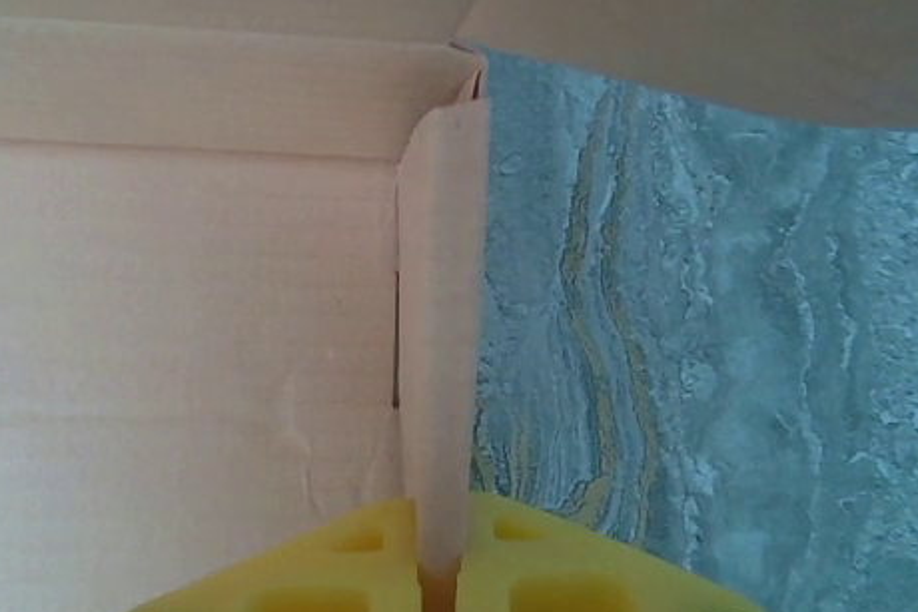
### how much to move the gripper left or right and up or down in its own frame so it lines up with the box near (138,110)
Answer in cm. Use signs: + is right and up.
(-4, 4)

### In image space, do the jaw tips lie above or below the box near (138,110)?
below

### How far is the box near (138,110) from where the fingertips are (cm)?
7

